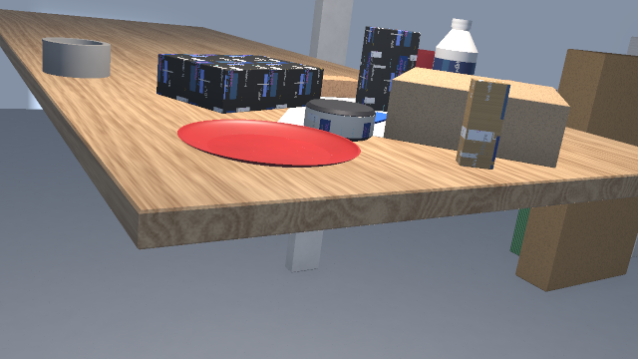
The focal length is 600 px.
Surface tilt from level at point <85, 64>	90 degrees
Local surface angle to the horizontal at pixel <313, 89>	90 degrees
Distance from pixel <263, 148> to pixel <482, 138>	9.2 in
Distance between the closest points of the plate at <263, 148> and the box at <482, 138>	4.5 in
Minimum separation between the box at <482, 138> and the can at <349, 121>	4.2 in
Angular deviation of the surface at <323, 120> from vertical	0 degrees
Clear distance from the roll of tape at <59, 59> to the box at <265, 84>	5.3 in
